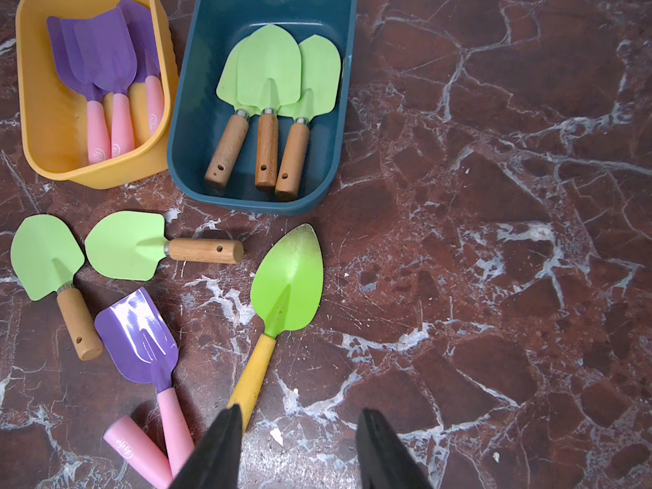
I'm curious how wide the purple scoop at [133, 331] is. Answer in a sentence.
Side to side, the width of the purple scoop at [133, 331] is about 2.6 inches.

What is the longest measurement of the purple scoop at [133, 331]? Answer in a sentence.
In real life, the purple scoop at [133, 331] is about 3.9 inches long.

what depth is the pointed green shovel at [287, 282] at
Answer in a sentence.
The distance between the lens and the pointed green shovel at [287, 282] is 12.6 inches.

